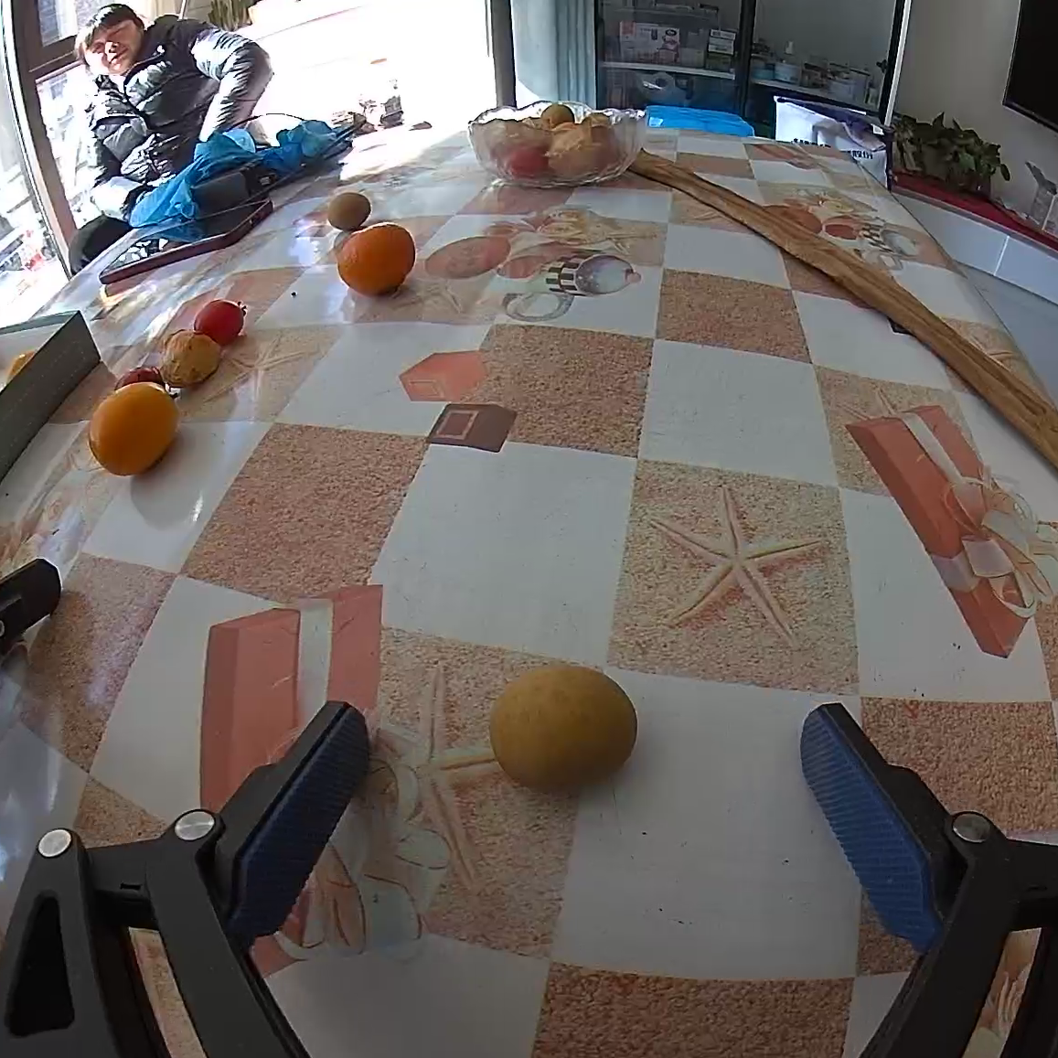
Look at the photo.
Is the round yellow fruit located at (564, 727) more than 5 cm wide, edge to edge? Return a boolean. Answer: false
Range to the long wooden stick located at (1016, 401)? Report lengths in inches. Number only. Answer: 6.6
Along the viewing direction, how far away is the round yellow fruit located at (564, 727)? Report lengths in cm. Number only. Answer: 9.8
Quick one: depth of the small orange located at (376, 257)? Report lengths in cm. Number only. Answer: 20.7
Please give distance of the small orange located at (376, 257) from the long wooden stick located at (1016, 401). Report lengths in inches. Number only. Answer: 10.6
